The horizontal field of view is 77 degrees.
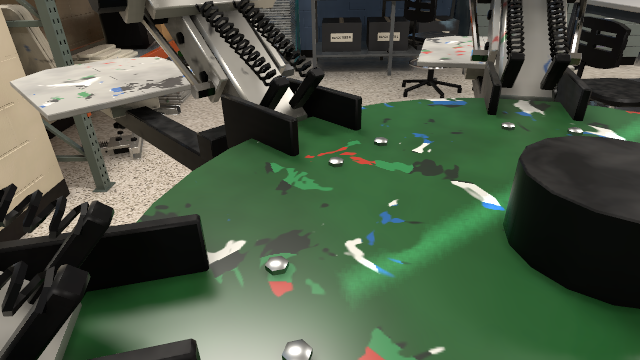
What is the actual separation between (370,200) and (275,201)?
0.299ft

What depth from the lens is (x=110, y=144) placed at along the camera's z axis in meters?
2.86

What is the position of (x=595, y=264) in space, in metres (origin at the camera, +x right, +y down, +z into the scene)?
(0.177, 0.054, 0.258)

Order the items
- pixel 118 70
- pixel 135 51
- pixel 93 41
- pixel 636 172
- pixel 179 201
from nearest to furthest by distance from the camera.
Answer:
pixel 636 172, pixel 179 201, pixel 118 70, pixel 135 51, pixel 93 41

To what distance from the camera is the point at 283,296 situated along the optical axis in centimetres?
27.6

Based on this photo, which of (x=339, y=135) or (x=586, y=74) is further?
(x=586, y=74)

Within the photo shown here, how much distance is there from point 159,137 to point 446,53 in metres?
0.87

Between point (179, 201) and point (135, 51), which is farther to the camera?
point (135, 51)

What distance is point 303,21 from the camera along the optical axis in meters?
5.43

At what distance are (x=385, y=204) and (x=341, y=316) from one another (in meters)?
0.14

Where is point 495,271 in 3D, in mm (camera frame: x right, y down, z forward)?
(128, 67, 294)

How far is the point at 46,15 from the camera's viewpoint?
196.3 centimetres

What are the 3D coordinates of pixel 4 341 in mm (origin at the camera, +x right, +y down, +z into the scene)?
(-171, 87, 218)

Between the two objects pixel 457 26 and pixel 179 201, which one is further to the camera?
pixel 457 26

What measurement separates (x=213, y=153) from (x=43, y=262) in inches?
17.20

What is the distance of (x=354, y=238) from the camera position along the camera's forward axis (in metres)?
0.33

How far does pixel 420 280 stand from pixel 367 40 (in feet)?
16.40

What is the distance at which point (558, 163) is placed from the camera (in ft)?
0.99

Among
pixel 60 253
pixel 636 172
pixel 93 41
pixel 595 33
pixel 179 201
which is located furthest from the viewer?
pixel 93 41

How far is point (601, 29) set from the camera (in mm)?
2095

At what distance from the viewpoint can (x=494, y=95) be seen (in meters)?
0.57

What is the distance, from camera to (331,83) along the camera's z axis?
4451mm

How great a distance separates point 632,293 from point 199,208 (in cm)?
33.8
